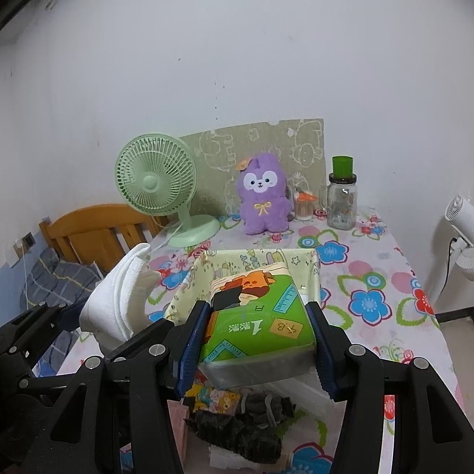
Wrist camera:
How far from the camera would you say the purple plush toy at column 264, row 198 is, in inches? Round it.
22

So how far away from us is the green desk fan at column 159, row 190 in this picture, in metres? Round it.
0.47

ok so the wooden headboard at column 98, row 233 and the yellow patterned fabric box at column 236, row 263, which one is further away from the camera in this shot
wooden headboard

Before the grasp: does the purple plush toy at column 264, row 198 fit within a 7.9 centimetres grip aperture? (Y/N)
N

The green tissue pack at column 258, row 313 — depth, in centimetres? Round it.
10

